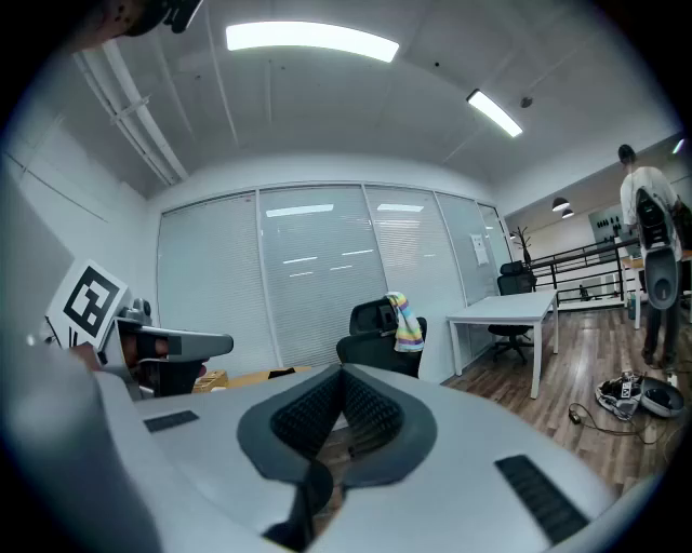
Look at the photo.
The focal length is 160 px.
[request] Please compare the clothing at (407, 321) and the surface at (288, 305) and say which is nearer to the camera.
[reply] The clothing at (407, 321).
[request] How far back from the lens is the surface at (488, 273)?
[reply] ~1.96 meters.
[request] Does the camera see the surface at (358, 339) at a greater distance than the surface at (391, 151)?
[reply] Nope.
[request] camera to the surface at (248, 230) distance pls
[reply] ~1.26 meters.
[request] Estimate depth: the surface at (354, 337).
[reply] ~0.75 meters.
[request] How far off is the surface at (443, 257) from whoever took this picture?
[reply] ~1.75 meters.
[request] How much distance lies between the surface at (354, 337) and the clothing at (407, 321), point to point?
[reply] ~0.26 meters.
